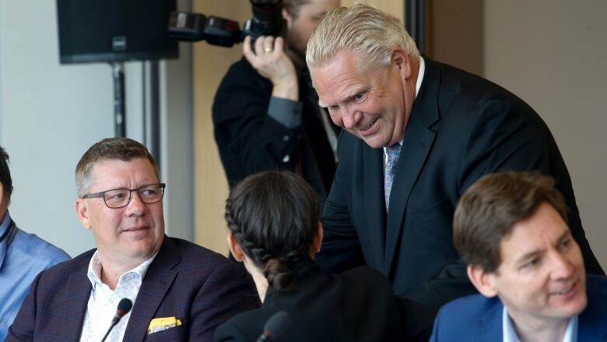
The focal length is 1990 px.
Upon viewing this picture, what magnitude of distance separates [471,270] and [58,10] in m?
5.90

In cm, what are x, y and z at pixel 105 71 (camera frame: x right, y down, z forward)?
(-104, -53, 1050)

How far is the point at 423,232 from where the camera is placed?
180 inches

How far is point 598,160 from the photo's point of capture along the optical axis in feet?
26.4

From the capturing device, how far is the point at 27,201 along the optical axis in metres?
10.5

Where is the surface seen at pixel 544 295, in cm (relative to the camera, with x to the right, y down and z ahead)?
(41, 21, 337)

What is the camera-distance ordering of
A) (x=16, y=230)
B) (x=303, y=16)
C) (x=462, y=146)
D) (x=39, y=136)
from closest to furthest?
1. (x=462, y=146)
2. (x=16, y=230)
3. (x=303, y=16)
4. (x=39, y=136)

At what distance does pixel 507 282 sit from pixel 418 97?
4.19 ft

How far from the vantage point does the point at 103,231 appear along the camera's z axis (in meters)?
5.09

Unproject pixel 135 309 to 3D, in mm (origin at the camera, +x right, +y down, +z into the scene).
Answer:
(-408, 337, 4844)

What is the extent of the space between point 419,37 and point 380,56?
140 inches

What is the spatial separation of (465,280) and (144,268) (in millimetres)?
1125

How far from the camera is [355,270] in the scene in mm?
4023

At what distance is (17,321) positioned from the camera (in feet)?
17.1

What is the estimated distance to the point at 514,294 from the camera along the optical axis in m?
3.44

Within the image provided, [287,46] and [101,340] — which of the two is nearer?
[101,340]

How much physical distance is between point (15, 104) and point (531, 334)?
7.03m

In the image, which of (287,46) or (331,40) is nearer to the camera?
(331,40)

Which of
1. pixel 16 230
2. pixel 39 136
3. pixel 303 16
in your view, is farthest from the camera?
pixel 39 136

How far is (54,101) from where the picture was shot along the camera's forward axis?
1038 cm

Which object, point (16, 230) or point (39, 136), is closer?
point (16, 230)

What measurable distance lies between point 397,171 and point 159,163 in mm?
5754

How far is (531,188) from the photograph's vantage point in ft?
11.3
